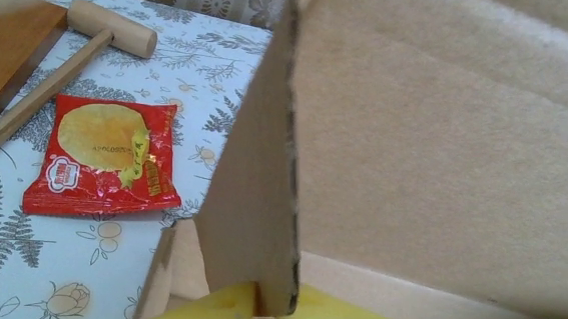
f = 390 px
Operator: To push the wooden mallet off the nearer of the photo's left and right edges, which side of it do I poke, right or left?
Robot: right
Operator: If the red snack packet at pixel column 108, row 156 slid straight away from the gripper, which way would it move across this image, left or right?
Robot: left
